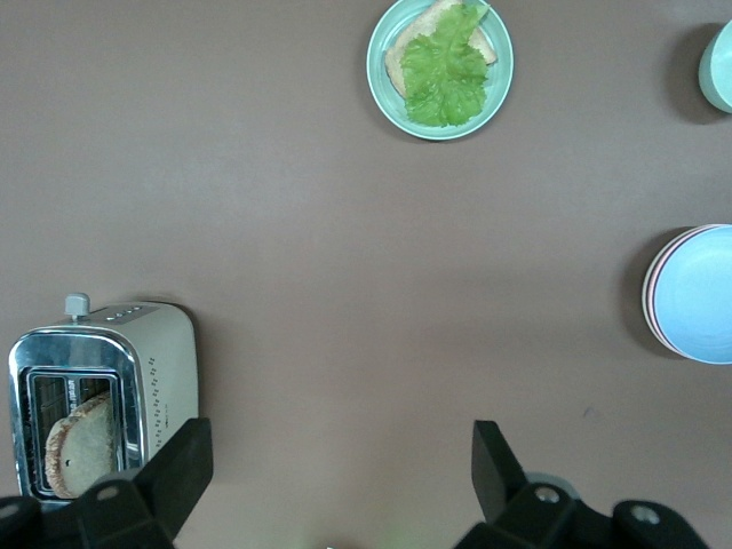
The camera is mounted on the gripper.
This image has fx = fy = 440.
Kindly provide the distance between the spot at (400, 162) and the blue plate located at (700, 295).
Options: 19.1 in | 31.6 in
19.1 in
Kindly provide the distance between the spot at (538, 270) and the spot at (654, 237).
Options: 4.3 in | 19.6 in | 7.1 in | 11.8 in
7.1 in
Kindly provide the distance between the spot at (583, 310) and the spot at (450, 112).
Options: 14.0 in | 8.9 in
14.0 in
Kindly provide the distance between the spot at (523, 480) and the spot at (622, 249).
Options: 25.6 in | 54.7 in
25.6 in
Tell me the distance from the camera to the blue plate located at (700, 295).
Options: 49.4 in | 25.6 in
25.6 in
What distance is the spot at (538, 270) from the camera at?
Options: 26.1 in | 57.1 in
26.1 in
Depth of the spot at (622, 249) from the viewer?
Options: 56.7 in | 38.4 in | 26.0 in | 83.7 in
26.0 in
